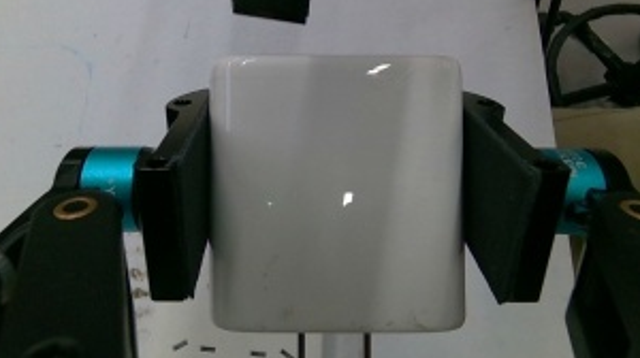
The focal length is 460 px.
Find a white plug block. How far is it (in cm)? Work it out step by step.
Pixel: (340, 135)
Endpoints: (214, 193), (459, 193)
Span in pixels = 459 - 214 = 245 px
Actual span ≈ 4.6 cm
Distance = focal length × actual span / span in pixels = 460 × 4.6 / 245 = 8.6 cm
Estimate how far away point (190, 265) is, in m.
0.08
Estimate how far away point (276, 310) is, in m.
0.09
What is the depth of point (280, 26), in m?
0.32
